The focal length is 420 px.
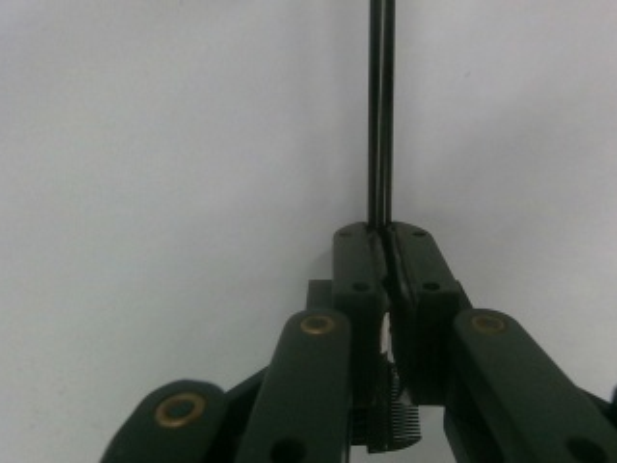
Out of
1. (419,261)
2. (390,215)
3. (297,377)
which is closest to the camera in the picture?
(297,377)

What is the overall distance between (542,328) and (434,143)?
0.07 metres

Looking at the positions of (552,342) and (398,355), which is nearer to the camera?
(398,355)

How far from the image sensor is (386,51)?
0.10m

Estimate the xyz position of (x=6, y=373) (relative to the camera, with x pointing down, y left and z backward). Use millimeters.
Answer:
(39, 83, -121)

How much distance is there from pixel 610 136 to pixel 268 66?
103 mm

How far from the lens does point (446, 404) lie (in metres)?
0.08

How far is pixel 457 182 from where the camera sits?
120mm

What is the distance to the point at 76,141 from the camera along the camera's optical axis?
0.12 metres

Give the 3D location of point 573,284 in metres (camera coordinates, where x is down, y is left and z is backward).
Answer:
(0.016, -0.082, -0.122)

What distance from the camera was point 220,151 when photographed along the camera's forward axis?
0.387 feet

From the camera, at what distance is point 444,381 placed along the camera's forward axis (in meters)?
0.08

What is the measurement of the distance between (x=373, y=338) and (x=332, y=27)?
0.282ft

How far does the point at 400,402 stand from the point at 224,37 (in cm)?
10.3

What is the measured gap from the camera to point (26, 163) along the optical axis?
0.12m

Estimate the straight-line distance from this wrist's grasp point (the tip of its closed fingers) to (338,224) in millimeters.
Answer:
15

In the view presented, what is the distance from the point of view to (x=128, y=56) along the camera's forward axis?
116 mm

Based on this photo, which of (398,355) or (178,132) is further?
(178,132)

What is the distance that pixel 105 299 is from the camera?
12.0 centimetres

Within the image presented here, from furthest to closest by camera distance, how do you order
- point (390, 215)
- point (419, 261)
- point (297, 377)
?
1. point (390, 215)
2. point (419, 261)
3. point (297, 377)

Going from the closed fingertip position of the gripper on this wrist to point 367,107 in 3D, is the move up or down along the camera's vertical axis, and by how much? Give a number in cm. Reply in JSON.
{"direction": "up", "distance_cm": 4.3}

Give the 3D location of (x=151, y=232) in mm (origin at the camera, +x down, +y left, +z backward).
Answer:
(0, 43, -119)

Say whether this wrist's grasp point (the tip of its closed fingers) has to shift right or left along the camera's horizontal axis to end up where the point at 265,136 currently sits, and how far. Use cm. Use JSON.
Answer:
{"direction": "left", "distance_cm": 3.0}

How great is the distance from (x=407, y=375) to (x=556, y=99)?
0.311 ft

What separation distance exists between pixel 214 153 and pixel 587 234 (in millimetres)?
113

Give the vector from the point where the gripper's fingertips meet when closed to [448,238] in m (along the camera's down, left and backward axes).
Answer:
(-0.005, -0.023, -0.008)
